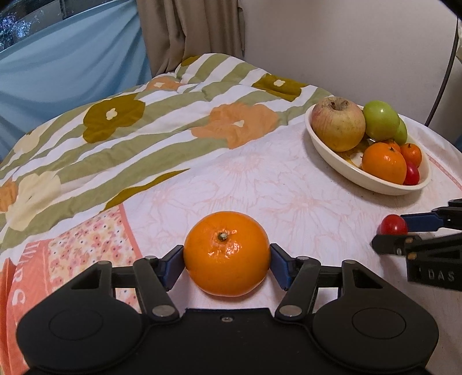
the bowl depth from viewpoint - 0.182 meters
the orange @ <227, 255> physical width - 0.055 meters
